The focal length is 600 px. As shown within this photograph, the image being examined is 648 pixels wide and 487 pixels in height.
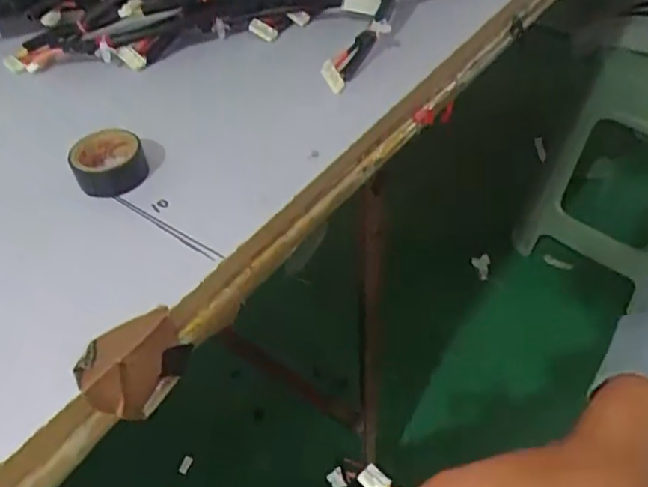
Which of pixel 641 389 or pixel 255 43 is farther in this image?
pixel 255 43

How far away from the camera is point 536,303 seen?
1390 mm

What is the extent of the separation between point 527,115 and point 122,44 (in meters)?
0.986

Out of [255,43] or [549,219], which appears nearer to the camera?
[255,43]

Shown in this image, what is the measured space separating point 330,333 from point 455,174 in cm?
46.5

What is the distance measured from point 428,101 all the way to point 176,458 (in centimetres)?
90.1

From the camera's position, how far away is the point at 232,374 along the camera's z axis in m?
1.087

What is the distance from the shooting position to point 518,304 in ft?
4.575

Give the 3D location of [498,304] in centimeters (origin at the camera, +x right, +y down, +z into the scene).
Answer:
(41.1, 14.3, 140.2)

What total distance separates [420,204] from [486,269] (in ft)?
0.699

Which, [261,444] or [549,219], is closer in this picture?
[261,444]

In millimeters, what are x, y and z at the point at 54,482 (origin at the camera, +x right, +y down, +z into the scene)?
(-114, 101, 252)

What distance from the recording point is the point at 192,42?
46.0cm

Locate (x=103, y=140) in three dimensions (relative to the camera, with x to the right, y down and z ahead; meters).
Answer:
(-0.129, -0.060, 0.349)

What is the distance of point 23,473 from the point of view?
242mm

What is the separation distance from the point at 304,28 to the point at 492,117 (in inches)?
31.34

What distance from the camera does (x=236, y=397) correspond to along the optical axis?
1100 mm

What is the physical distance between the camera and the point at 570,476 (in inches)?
8.33

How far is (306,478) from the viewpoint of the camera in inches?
44.62

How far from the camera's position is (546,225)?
4.060 feet

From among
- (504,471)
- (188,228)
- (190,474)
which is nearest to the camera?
(504,471)

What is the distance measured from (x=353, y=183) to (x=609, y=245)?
3.013 feet

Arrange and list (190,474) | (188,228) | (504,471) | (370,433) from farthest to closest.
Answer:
(190,474) → (370,433) → (188,228) → (504,471)
